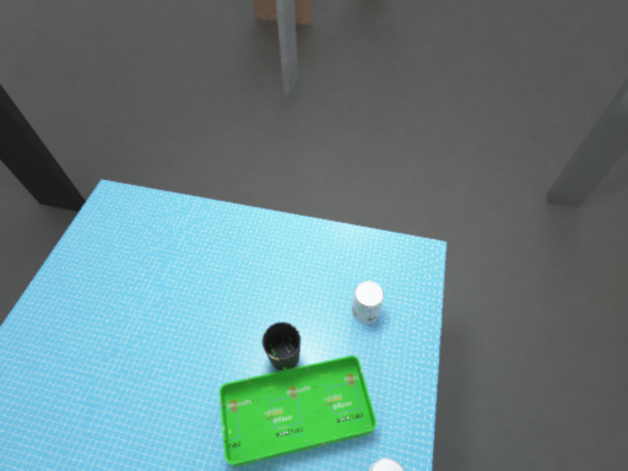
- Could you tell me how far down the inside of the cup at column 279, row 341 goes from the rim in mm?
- 108 millimetres.
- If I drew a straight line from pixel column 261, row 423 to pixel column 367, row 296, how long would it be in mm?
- 386 millimetres.
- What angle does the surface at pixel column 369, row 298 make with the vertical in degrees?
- 89 degrees.
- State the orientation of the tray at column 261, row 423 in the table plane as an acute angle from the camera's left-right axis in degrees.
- 12 degrees.
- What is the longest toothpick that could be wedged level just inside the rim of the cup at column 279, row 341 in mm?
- 86 millimetres.
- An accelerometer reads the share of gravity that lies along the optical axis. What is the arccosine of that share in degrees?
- 34 degrees.
